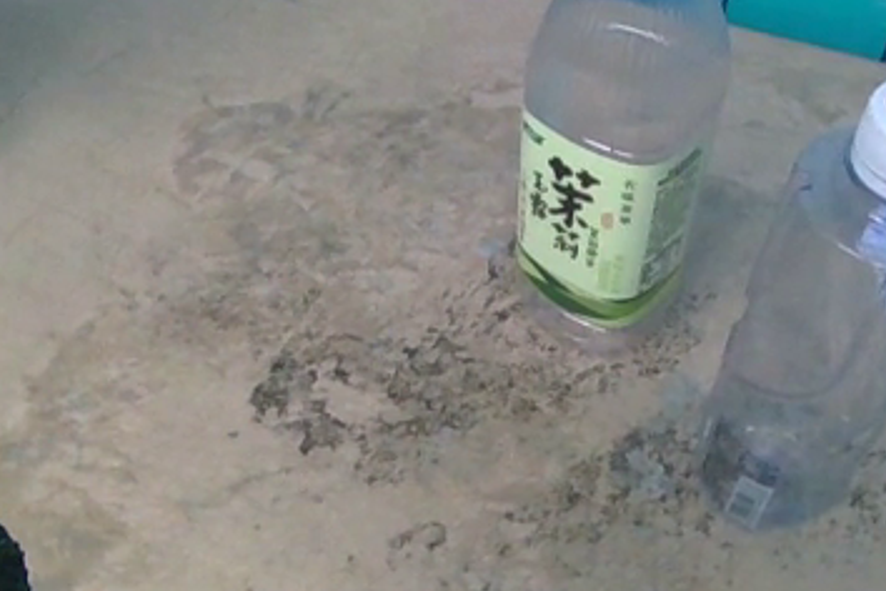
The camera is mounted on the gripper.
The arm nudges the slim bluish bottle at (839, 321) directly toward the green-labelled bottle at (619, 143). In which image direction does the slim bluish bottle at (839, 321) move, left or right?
Left
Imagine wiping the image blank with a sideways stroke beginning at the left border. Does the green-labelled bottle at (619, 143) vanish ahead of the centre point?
No
